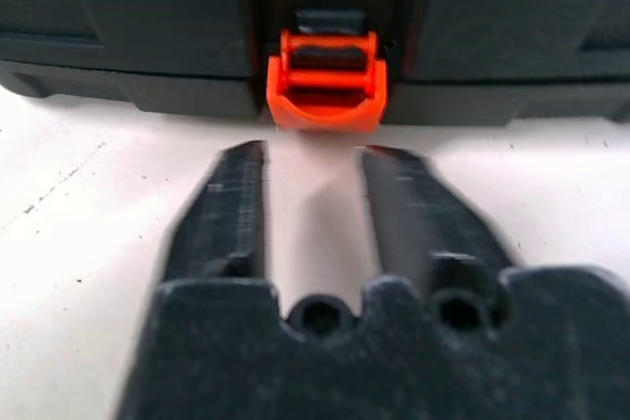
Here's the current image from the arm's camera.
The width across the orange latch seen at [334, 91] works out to 2.8 centimetres.
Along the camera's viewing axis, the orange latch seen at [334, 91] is 11.3 centimetres out.
